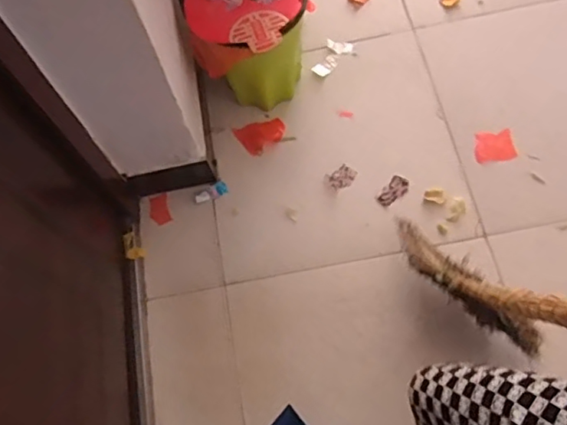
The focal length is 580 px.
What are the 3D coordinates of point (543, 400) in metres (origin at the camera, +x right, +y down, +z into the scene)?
(0.253, 0.183, 0.579)

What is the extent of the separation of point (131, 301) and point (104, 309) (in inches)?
6.84

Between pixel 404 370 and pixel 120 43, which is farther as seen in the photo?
pixel 404 370

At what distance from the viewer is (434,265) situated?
45.88 inches

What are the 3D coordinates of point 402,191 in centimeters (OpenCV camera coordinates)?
(29.5, -5.4, 144.5)

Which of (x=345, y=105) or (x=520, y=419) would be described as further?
(x=345, y=105)

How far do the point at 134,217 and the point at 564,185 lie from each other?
3.528 ft

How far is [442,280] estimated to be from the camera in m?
1.136

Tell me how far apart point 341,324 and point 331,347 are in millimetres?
56

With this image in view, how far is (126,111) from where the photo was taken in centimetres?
118.0

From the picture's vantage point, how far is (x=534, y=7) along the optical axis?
168.9 cm

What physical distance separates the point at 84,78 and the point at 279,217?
583mm

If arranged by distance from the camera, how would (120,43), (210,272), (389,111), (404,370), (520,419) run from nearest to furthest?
(520,419) < (120,43) < (404,370) < (210,272) < (389,111)

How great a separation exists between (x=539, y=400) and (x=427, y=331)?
70.1 cm

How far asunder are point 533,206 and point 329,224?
500 millimetres

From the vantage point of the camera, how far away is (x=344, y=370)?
49.11 inches

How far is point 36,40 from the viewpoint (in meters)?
0.903

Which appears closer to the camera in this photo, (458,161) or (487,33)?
(458,161)

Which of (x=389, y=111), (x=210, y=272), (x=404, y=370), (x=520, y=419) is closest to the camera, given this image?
(x=520, y=419)

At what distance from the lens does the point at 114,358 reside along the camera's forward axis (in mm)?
1165

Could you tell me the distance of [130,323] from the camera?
4.253 feet

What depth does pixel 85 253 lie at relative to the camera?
3.561ft

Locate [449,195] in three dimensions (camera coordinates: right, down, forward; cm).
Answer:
(40.7, -4.2, 143.9)
